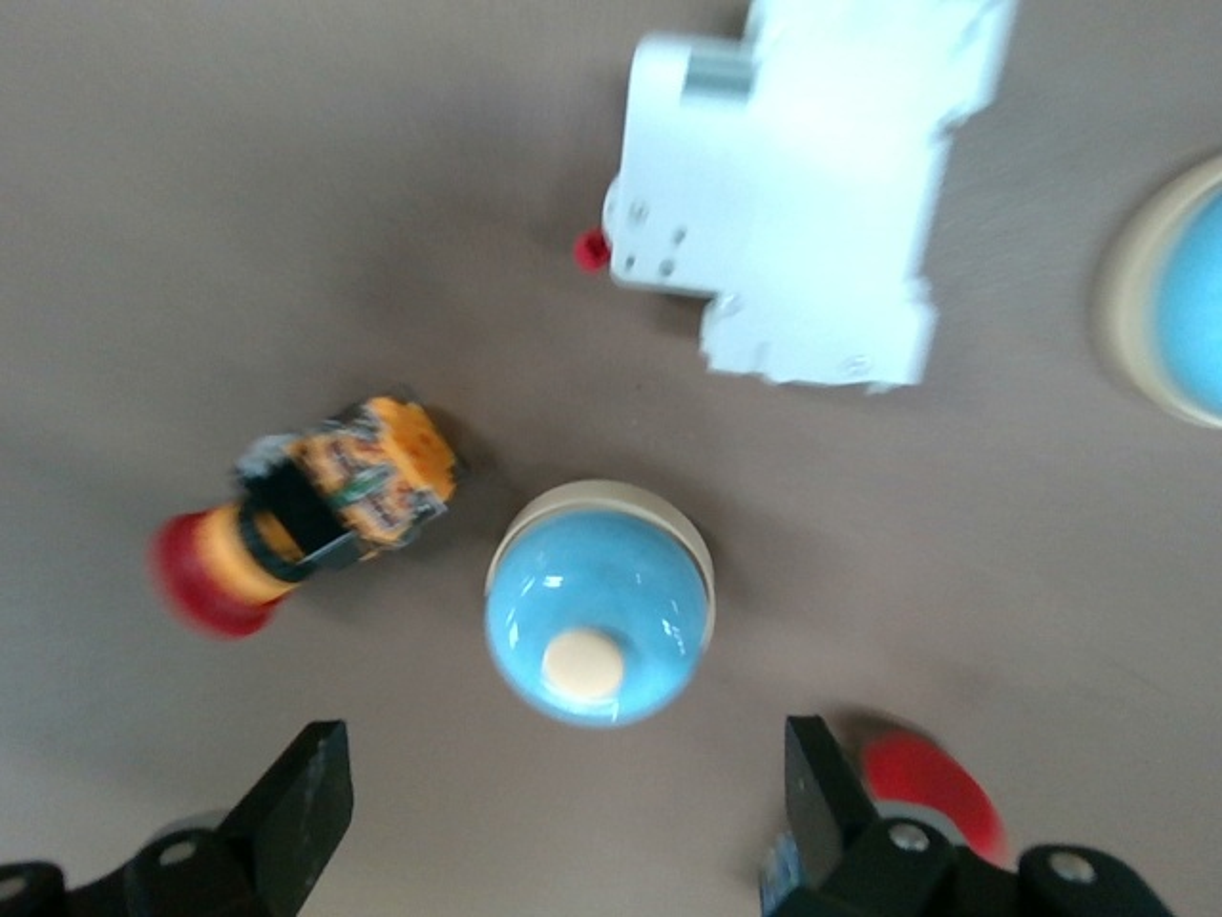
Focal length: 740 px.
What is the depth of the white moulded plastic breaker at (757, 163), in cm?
14.4
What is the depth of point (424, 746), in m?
0.24
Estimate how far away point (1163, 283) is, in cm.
16.0
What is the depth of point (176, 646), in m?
0.24
